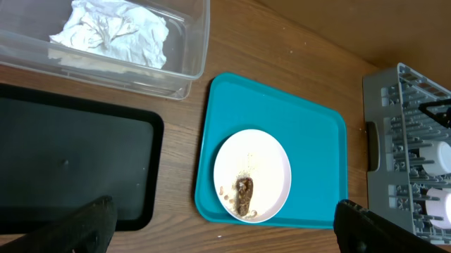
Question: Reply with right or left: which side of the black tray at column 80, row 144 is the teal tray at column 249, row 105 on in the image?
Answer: Right.

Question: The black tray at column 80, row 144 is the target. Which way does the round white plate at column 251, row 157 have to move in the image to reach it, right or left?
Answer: Left.

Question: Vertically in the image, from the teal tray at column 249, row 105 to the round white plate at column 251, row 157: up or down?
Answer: Down.

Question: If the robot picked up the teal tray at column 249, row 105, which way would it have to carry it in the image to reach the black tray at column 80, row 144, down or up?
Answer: Down.

